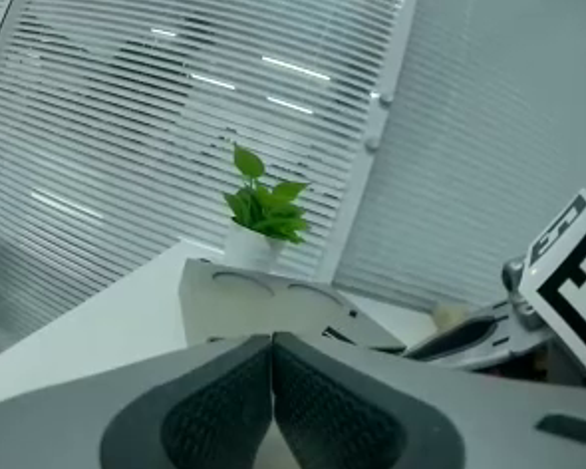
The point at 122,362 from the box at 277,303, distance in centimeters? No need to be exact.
18 cm

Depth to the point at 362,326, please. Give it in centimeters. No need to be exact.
37 cm

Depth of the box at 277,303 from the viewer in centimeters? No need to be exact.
35 cm

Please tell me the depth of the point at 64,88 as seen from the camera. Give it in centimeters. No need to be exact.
56 cm

